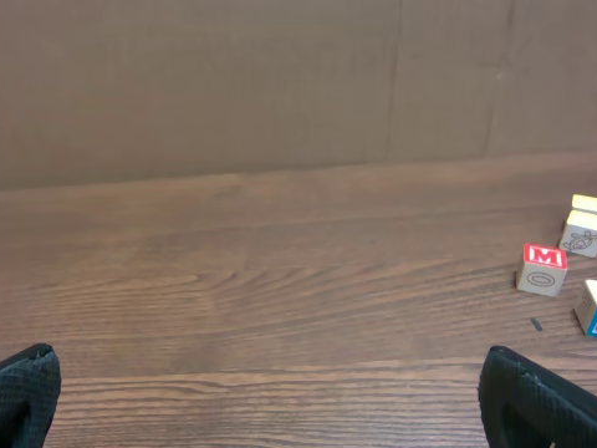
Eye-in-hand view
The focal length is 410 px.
What distance is pixel (44, 335) from the camera at?
A) 200 mm
B) 330 mm
B

Camera distance of pixel (387, 146)?
A) 393 mm
B) 158 mm
C) 618 mm
D) 249 mm
C

What distance is there between pixel (555, 427) and pixel (586, 309)?
A) 303 mm
B) 467 mm
A

Guess how far pixel (159, 208) is from the lens.
A) 1101 mm
B) 527 mm
B

